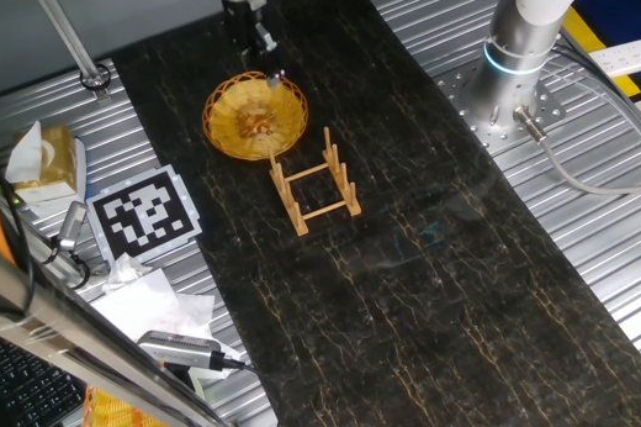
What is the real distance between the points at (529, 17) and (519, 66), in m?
0.116
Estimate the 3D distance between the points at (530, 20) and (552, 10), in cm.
3.9
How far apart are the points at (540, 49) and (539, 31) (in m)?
0.051
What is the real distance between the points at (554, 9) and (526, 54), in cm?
10.9
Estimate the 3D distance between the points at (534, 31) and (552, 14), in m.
0.044
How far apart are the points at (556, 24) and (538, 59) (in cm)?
8.6
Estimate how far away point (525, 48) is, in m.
1.019
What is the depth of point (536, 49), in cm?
102.3
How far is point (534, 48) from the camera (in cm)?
101.9
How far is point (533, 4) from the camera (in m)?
0.926
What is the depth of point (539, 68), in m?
1.081
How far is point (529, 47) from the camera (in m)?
1.016
